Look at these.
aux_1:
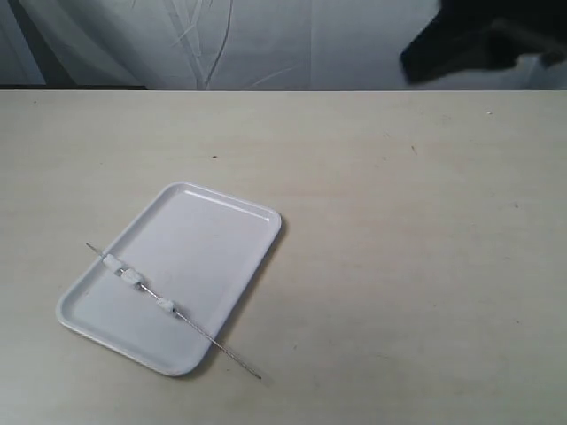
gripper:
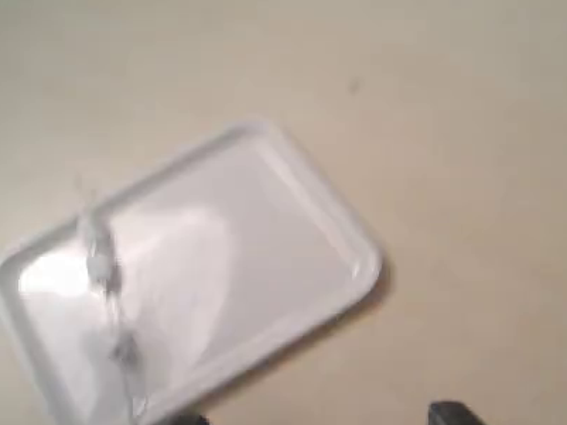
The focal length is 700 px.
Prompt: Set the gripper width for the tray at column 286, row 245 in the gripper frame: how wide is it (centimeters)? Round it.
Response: 25 centimeters

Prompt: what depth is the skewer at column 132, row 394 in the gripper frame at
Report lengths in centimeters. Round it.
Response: 48 centimeters

